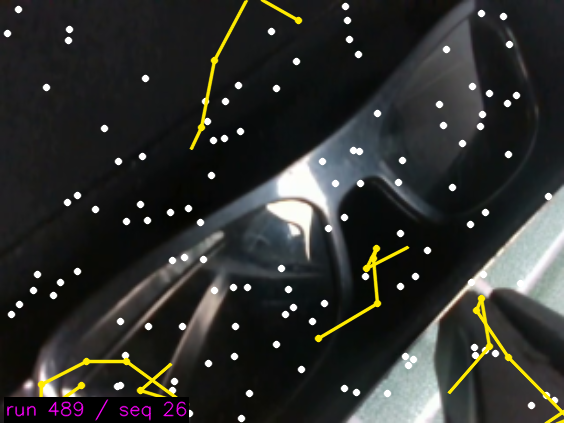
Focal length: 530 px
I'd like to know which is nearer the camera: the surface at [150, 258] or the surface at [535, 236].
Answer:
surface at [150, 258]
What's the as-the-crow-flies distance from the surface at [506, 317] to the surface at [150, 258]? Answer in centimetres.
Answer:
6.4
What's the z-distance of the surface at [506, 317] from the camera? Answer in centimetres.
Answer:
9.7
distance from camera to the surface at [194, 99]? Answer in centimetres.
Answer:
10.3
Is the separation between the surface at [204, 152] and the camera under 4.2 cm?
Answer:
no
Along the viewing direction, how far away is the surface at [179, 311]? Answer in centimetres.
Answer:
9.1
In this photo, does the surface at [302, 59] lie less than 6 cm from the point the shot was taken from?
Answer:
no
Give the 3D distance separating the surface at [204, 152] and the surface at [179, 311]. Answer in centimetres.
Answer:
3.1
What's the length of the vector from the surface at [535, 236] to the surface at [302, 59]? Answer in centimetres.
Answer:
8.3
